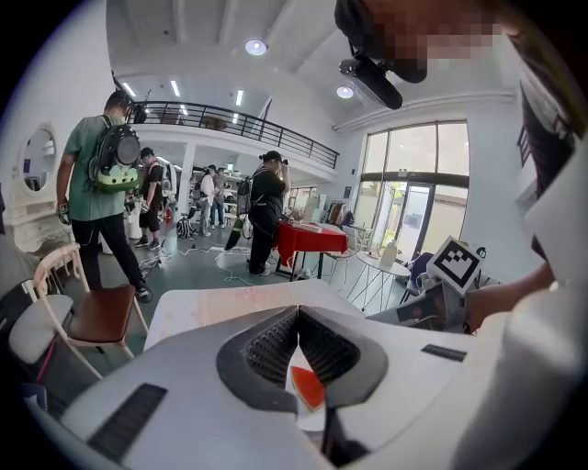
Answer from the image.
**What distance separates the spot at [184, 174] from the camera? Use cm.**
304.8

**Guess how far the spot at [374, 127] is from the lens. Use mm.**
3829

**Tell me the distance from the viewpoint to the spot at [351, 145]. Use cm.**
469.2

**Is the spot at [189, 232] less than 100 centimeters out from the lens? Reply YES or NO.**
NO

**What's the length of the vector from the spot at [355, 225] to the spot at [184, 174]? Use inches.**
221.4

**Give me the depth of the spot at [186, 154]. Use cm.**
293.3

